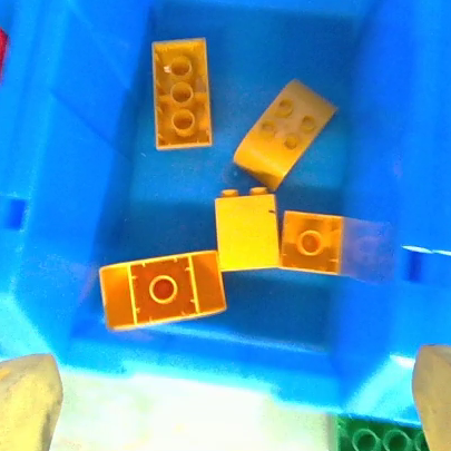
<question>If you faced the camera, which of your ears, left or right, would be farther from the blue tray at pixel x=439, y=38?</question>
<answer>right</answer>
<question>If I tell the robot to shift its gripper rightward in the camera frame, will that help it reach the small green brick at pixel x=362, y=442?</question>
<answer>yes</answer>
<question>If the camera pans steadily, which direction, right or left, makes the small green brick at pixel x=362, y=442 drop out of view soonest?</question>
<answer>left</answer>
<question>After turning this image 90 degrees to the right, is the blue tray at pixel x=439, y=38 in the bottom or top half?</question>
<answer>bottom</answer>
